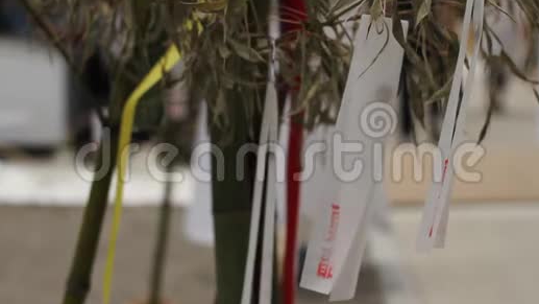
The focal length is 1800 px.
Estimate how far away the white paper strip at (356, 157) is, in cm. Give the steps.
Edge pixels: (389, 17), (326, 294)
Real span ≈ 23.2 cm
Span in pixels = sqrt((389 - 326)^2 + (294 - 17)^2) = 284 px
Distance = focal length * real span / span in pixels = 1800 * 23.2 / 284 = 147.0 cm
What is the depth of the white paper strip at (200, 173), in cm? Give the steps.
Edge pixels: (202, 100), (202, 245)
Real span ≈ 17.6 cm
Span in pixels = 245 - 100 = 145 px
Distance = focal length * real span / span in pixels = 1800 * 17.6 / 145 = 218.5 cm
